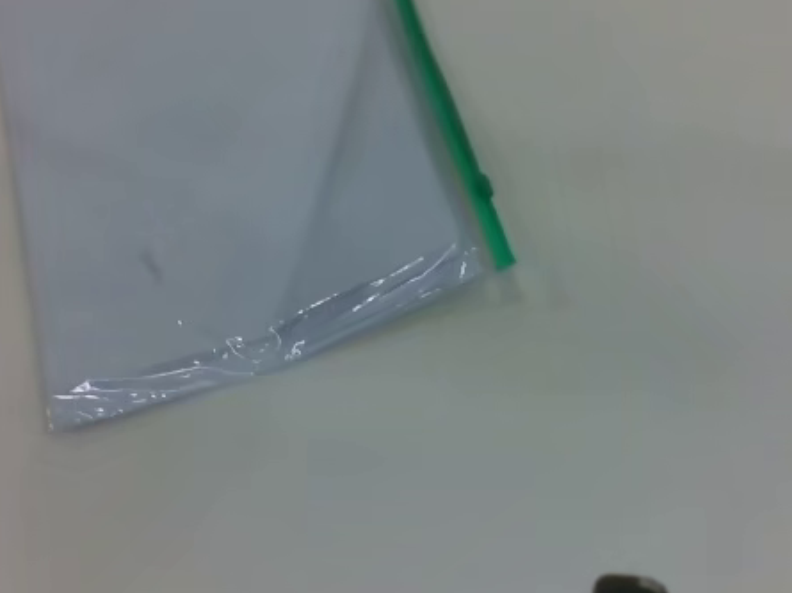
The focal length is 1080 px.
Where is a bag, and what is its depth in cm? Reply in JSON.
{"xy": [207, 170], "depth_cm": 56.2}
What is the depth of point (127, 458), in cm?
50.7
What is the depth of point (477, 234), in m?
0.523
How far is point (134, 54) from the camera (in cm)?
59.8
